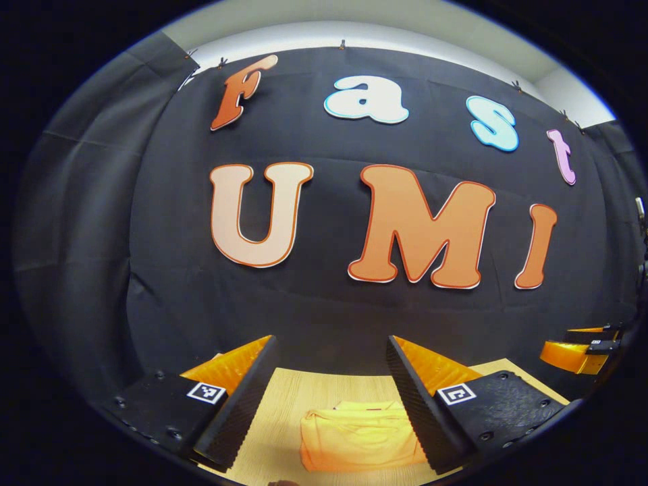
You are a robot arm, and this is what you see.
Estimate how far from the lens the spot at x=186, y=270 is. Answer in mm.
567
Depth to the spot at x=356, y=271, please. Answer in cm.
51.0
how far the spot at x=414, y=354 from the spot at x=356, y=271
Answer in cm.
40.4
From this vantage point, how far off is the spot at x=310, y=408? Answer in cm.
42.6
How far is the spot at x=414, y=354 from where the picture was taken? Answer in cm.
10.7
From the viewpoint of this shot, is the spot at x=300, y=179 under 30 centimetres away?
nope
